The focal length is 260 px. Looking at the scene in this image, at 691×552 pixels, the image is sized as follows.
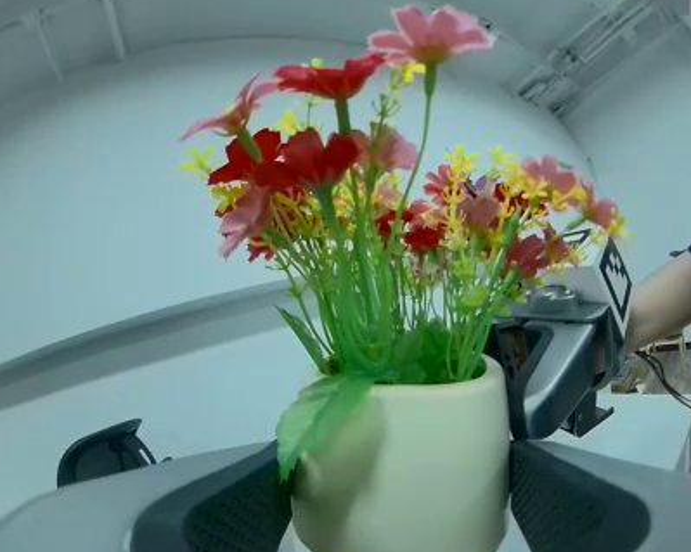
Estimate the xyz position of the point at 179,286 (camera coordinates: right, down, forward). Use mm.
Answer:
(-593, 23, 902)

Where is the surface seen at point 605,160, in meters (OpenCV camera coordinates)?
(2.695, -1.419, 1.903)

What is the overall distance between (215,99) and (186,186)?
1.717 feet

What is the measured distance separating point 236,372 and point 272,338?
0.640 feet

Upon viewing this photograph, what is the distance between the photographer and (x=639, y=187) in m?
1.591

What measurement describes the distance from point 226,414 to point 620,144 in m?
3.891

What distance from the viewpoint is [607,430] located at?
38.9cm

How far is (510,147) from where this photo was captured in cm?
168.5

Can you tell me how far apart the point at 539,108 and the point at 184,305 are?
3499 mm

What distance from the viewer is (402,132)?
4.567 feet

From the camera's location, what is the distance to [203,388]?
36.53 inches

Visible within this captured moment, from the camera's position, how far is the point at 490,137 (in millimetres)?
1647

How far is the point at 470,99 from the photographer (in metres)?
1.743

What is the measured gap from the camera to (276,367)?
39.81 inches

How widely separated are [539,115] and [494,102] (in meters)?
0.783

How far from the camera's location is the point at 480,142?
5.209 feet

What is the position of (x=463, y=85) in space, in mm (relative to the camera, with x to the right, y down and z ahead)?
(861, -1598, 1788)

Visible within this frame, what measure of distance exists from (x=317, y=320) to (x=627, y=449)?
43.54 inches
